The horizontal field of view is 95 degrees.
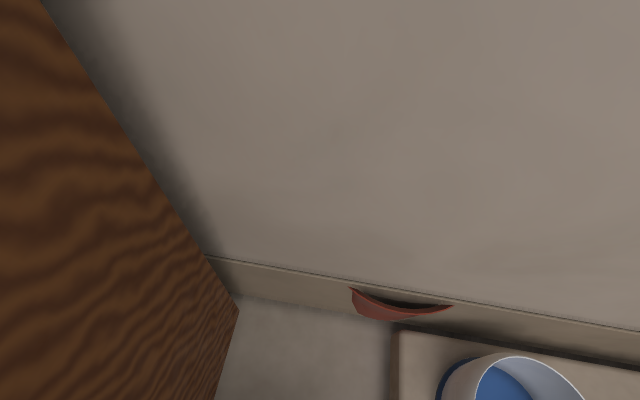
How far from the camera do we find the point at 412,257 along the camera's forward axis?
1.971ft

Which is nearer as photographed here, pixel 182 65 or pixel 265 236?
pixel 182 65

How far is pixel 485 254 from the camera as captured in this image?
54.3cm

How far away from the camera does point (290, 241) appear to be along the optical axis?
2.058 ft

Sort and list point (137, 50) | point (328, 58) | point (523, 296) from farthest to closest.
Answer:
point (523, 296) > point (137, 50) > point (328, 58)

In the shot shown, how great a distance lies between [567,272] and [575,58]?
472mm

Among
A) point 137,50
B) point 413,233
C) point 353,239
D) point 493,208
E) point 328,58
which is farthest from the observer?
point 353,239

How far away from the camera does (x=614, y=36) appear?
0.742 ft

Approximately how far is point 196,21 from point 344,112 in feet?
0.54

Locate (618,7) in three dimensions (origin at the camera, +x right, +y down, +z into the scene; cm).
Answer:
(21.3, -13.7, 21.1)

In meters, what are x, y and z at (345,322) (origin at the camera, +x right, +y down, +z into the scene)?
(0.087, 0.418, 1.010)

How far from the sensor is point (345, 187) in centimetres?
43.9

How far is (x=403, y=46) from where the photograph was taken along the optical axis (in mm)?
257

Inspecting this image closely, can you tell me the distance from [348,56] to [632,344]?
1138mm

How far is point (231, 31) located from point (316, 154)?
0.17 metres

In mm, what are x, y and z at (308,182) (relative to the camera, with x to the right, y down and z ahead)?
(-17, -26, 443)

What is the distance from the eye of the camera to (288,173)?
0.43 m

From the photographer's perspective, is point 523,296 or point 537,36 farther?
point 523,296

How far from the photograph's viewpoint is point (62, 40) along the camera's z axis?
0.22 m

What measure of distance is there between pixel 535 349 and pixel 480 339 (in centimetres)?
18.9

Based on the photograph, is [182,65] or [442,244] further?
[442,244]

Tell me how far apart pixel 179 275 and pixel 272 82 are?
1.127ft

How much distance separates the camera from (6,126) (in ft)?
0.62
